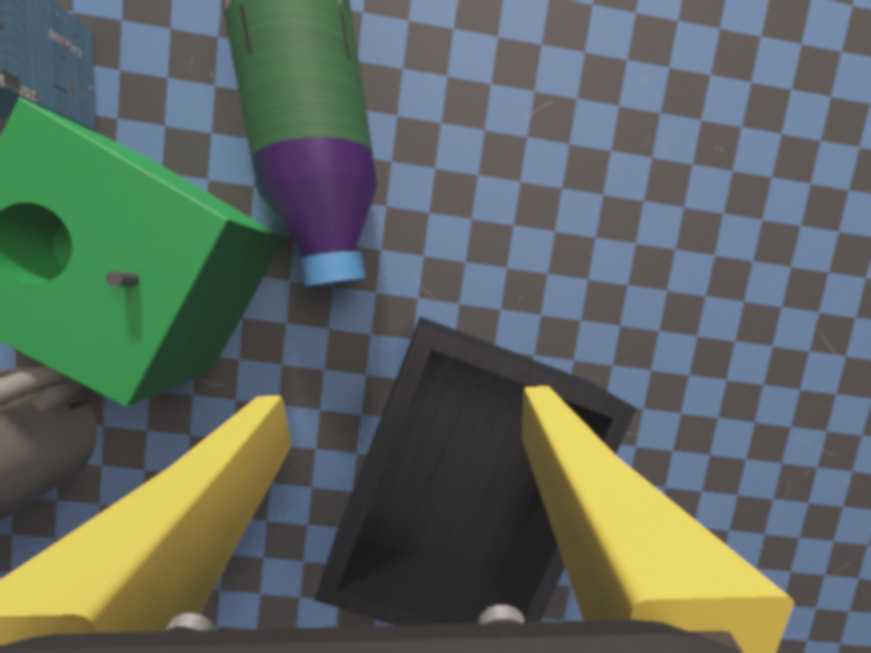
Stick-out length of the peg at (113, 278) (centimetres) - 0.9 cm
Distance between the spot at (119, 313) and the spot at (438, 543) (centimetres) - 20.4 cm
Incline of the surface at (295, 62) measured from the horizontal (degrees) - 9°
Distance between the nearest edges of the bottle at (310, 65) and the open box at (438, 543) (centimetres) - 3.5 cm
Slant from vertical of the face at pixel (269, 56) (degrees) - 79°
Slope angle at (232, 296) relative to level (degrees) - 90°
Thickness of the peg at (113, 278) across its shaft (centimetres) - 0.6 cm
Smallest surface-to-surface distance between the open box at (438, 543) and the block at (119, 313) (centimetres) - 8.8 cm
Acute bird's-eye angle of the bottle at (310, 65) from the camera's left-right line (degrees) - 82°
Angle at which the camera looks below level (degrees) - 83°
